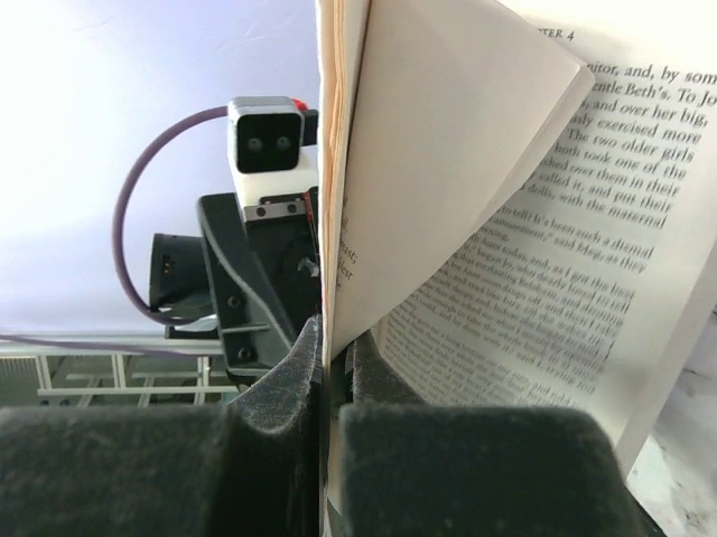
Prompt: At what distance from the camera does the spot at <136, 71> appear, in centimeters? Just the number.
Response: 58.7

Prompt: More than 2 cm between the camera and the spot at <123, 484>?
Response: yep

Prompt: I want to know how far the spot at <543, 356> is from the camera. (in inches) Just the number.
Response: 6.6

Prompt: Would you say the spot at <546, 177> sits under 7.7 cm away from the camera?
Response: nope

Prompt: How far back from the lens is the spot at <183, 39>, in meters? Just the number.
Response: 0.582

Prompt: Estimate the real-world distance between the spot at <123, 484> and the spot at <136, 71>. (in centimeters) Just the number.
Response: 68.9

